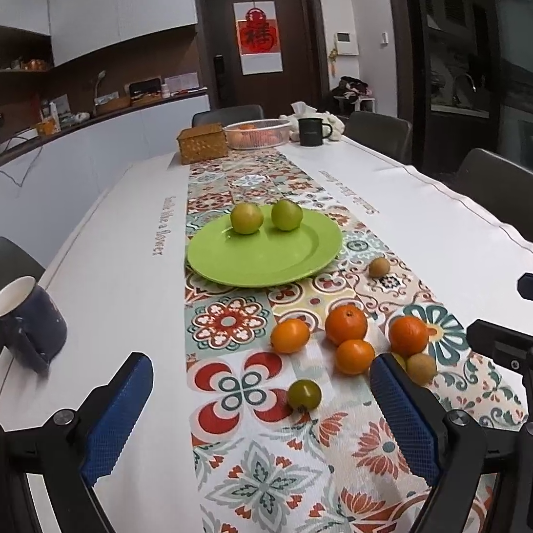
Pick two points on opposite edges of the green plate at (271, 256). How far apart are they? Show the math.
Actual size ~ 21.6 cm
Edges: (188, 246), (340, 246)
Size in the image = 340 - 188 = 152 px
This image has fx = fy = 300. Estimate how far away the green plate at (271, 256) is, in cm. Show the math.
Distance = focal length * actual size / size in the image = 300 * 21.6 / 152 = 42.6 cm
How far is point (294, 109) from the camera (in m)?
1.064
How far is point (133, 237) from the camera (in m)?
0.534
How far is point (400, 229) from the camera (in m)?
0.449
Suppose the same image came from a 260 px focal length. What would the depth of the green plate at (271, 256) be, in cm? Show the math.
Distance = focal length * actual size / size in the image = 260 * 21.6 / 152 = 36.9 cm
